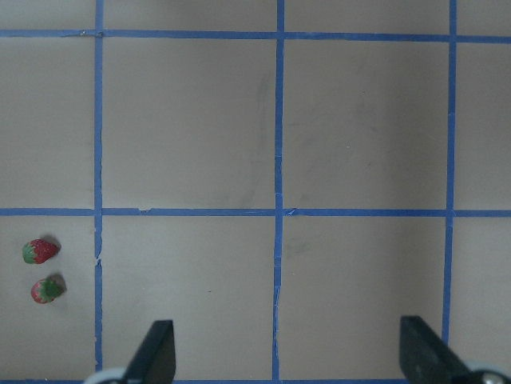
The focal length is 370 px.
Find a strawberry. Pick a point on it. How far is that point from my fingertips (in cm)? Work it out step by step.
Where the fingertips would meet: pixel (284, 326), depth ≈ 16.0 cm
Strawberry: pixel (37, 251), depth ≈ 47.7 cm
Ahead = object depth − fingertip depth = 47.7 − 16.0 = 31.7 cm
Right of the fingertips ≈ -29.4 cm
Down from the fingertips ≈ 1.7 cm
Straight-line distance = √(ahead² + right² + down²) = √(31.7² + (-29.4)² + 1.7²) = 43.3 cm
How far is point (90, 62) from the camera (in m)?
0.488
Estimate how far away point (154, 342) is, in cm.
12.7
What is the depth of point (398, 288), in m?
0.512
